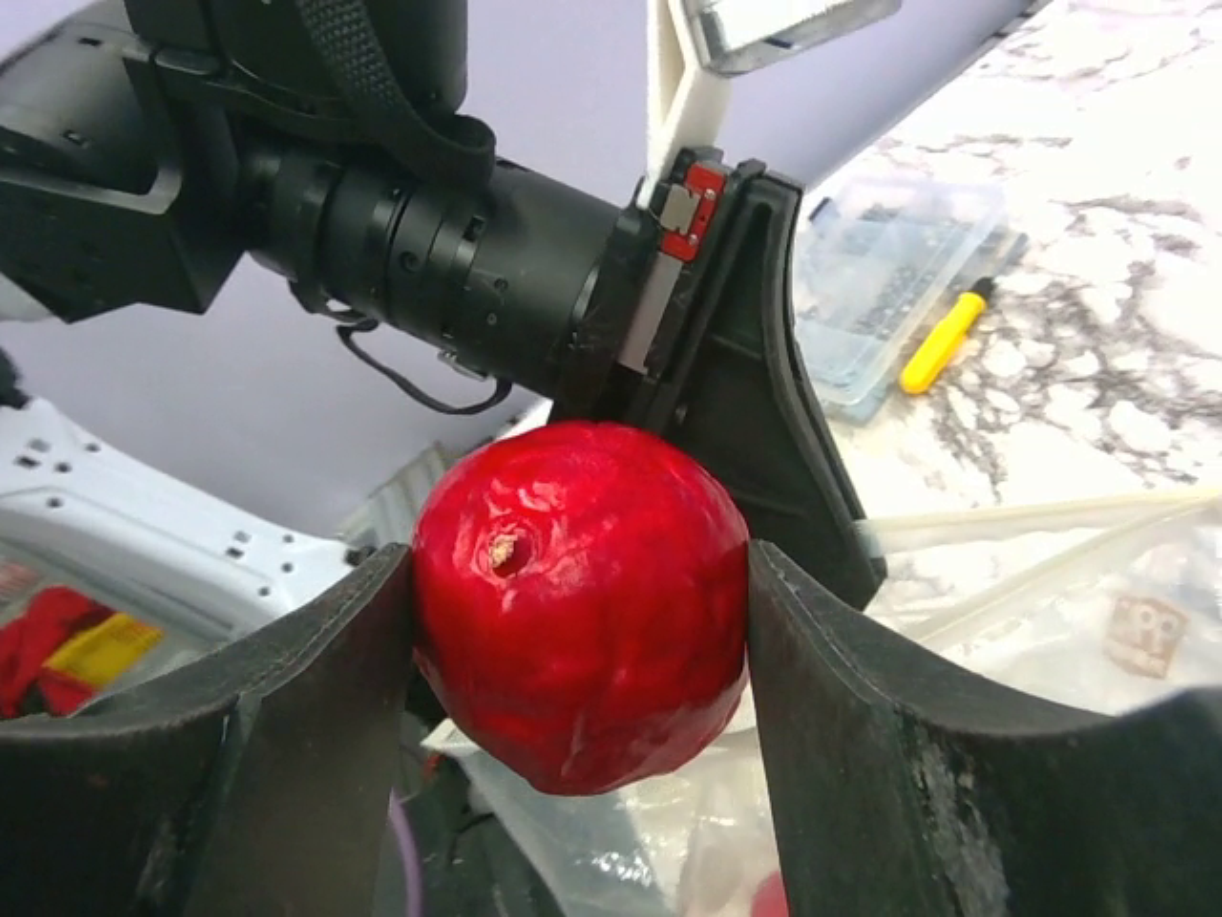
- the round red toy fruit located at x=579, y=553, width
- About 5.8 centimeters across.
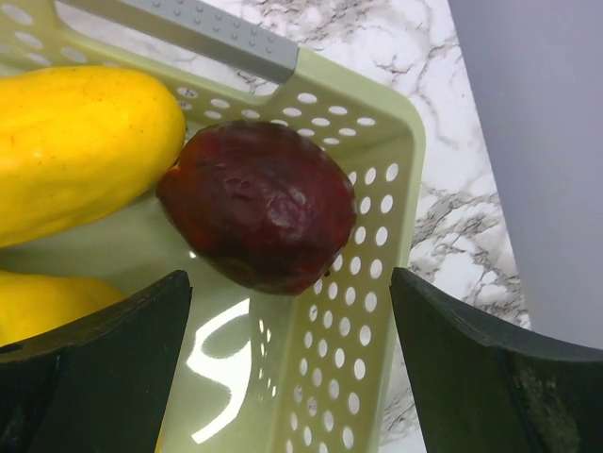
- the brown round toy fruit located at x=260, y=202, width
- About 7.8 centimeters across.
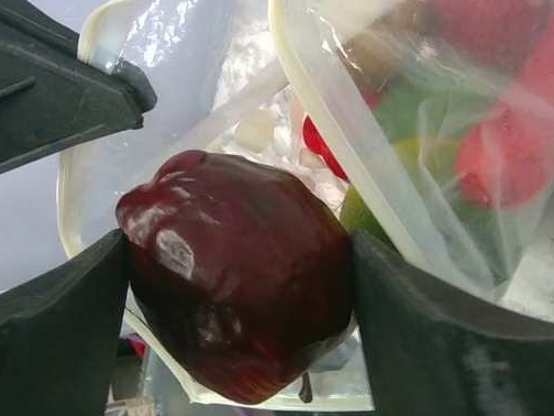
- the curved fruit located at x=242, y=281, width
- About 6.6 centimeters across.
